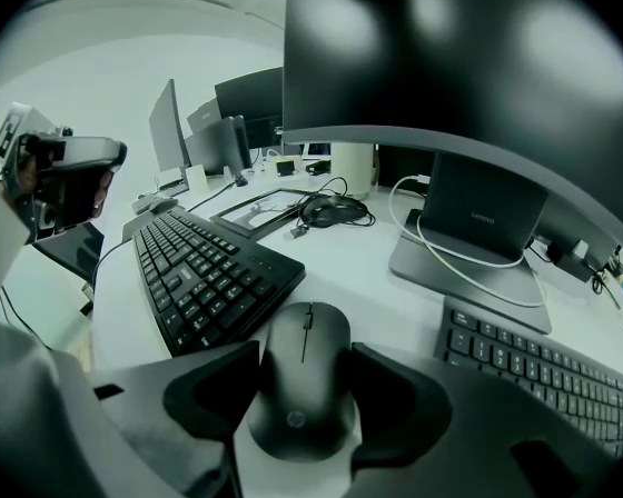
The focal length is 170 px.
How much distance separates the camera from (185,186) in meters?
0.716

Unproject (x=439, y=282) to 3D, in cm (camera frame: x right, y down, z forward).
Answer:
(13.1, 3.3, 14.6)

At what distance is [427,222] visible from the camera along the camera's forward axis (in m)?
0.228

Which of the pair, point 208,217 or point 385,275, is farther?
point 208,217

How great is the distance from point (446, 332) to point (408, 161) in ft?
1.184

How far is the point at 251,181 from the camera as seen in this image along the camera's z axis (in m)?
0.448

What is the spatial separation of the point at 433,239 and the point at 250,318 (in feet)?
0.782

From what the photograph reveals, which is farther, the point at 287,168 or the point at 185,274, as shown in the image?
the point at 287,168

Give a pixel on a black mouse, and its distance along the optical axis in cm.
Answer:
[299, 382], 7.0 cm

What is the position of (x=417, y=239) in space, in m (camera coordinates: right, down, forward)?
(0.142, -0.014, 0.204)

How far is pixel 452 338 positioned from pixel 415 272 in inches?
3.11

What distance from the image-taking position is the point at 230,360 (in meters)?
0.059

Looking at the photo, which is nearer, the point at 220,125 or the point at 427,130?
the point at 427,130

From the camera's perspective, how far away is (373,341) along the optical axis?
117mm

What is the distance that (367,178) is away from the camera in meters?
0.322

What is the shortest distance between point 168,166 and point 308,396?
38.44 inches

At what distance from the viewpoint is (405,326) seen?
123 mm

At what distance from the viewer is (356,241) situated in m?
0.226
